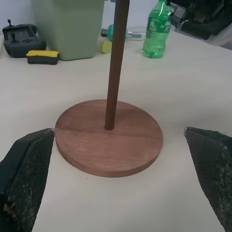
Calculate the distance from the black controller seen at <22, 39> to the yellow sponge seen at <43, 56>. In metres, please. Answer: Roughly 0.099 m.
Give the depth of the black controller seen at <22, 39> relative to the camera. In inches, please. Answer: Roughly 18.8 in.
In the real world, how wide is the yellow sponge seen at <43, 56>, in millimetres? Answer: Roughly 32 mm.
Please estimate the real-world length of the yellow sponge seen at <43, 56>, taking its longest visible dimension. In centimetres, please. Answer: Roughly 7.1 cm.
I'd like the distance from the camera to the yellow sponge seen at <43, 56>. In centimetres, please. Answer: Roughly 43.3 cm.
